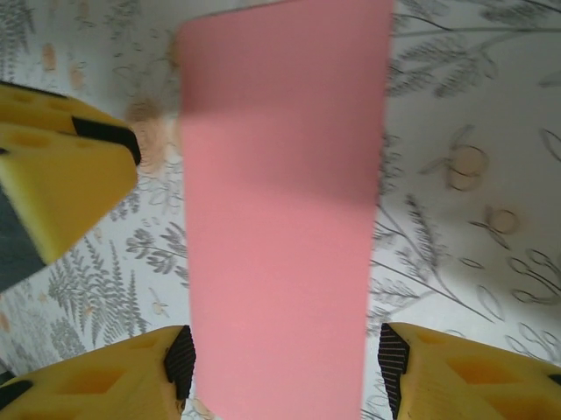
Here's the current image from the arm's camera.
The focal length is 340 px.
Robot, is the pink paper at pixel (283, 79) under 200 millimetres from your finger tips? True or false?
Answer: true
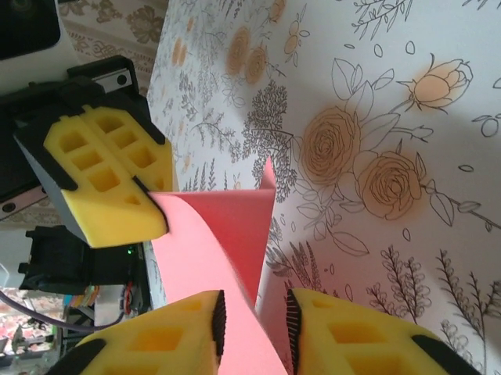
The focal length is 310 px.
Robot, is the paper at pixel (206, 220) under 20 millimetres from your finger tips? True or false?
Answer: false
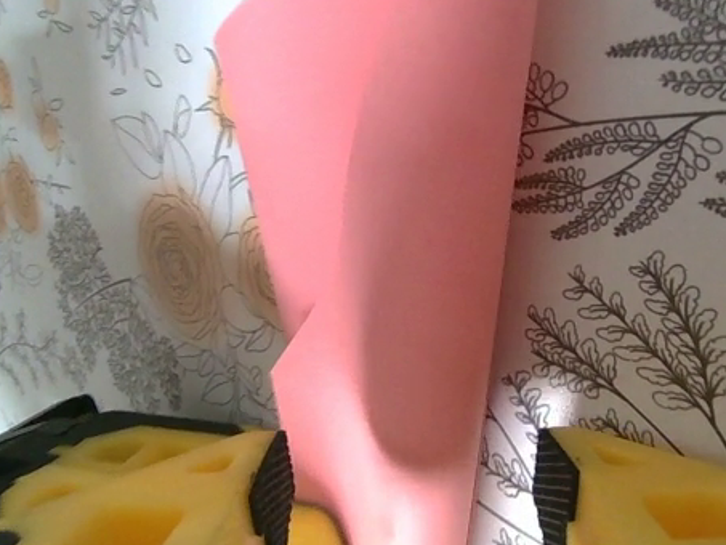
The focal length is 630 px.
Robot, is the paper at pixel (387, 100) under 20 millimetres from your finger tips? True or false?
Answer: false
